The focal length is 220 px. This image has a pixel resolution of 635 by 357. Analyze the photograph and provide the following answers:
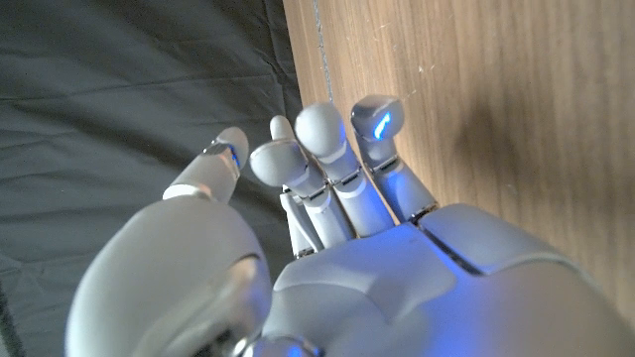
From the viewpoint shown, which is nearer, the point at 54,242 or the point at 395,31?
the point at 395,31

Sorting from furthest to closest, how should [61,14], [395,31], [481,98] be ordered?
[61,14], [395,31], [481,98]

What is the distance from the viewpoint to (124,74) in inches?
22.15

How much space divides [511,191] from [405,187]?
0.077 meters

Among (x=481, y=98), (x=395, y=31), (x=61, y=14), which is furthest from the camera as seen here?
(x=61, y=14)

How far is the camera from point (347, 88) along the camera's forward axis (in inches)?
12.07

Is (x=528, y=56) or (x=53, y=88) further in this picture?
(x=53, y=88)

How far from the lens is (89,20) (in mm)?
536

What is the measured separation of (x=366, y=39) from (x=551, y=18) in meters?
0.171

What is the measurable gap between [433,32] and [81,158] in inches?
31.18

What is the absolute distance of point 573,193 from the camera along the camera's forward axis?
0.313 ft

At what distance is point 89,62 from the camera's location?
546 millimetres

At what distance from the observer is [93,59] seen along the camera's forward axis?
21.53 inches

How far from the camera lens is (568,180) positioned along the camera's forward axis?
97 mm

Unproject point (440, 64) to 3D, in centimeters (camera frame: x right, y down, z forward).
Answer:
(8.7, -7.5, 15.0)

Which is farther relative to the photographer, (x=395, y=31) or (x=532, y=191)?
(x=395, y=31)

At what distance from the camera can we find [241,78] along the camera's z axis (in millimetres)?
618

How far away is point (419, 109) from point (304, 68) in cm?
41.7

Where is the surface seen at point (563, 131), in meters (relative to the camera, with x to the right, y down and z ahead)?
(0.108, -0.021, 0.095)

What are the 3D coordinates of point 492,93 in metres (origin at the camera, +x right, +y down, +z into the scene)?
(0.098, -0.045, 0.120)

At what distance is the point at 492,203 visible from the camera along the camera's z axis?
0.132 metres

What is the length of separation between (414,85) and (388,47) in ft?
0.168

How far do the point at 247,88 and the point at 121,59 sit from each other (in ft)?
1.014
